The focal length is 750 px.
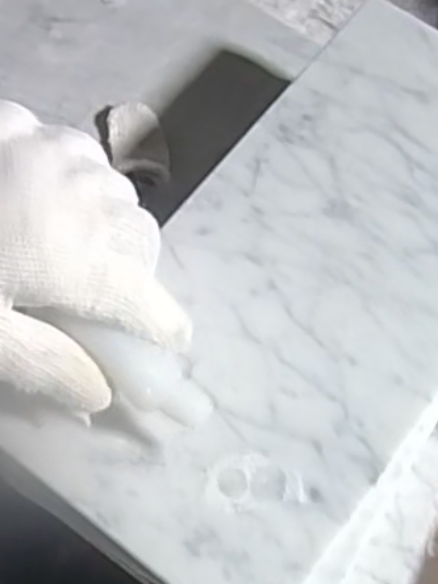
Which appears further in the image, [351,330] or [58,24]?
[58,24]

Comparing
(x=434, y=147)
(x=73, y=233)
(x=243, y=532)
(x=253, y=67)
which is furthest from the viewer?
(x=253, y=67)

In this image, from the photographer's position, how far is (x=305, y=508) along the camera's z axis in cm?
31.0

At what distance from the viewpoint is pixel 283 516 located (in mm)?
309

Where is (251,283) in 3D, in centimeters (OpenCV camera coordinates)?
(1.6, -0.4, 35.2)

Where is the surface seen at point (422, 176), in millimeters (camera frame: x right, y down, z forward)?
(101, -56, 372)

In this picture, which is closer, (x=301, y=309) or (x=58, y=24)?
(x=301, y=309)

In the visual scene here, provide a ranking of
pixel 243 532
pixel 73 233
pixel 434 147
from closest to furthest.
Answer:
pixel 73 233 < pixel 243 532 < pixel 434 147

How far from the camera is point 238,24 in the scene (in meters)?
0.52

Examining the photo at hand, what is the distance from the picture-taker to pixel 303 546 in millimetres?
304

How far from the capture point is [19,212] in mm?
247

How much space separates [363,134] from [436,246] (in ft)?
0.23

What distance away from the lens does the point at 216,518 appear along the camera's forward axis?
309mm

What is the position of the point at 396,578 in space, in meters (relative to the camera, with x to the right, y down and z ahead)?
(0.091, 0.147, 0.371)

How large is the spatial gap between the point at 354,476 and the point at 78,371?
0.415ft

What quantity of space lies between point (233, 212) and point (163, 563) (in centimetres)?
16.6

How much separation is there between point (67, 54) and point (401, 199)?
10.07 inches

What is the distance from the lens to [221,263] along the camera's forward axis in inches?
14.03

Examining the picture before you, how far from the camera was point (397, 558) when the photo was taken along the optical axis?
1.228 ft

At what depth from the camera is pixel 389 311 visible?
343mm

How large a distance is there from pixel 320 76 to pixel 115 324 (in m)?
0.20

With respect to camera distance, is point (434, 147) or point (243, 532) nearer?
point (243, 532)
